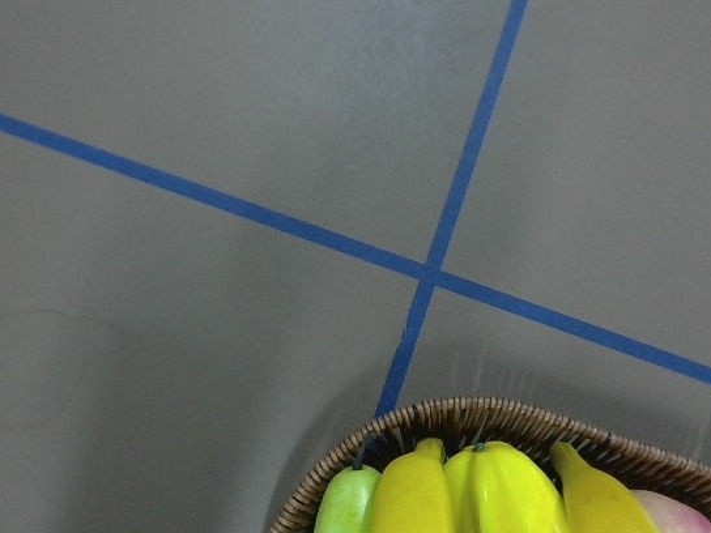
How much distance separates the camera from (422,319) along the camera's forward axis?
360 mm

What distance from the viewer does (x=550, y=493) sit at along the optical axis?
0.958 feet

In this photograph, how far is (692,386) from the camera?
1.224 ft

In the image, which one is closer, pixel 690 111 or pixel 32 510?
pixel 32 510

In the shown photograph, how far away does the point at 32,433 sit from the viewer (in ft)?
1.08

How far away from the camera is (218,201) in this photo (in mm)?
354

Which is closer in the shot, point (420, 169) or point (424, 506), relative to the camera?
point (424, 506)

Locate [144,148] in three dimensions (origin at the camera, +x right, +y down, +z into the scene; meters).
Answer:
(-0.125, -0.070, 0.352)

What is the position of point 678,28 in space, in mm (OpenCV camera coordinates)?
(213, -157, 399)

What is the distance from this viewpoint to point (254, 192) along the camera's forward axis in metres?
0.36

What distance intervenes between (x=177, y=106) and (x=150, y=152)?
0.105ft

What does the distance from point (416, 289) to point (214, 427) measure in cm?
14.1

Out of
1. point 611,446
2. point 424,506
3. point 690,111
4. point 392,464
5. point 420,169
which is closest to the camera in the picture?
point 424,506

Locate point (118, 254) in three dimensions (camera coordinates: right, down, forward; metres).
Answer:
(-0.137, -0.007, 0.344)

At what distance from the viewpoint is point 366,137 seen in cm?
36.8

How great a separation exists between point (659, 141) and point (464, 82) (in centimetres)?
13.0

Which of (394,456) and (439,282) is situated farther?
(439,282)

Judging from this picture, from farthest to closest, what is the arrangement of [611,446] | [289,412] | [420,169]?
[420,169], [289,412], [611,446]

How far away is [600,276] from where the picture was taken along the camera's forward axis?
0.38m

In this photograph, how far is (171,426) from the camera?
33.9cm

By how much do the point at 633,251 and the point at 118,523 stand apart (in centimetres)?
34.1

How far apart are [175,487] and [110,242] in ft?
0.47

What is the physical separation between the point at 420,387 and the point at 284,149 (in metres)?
0.16
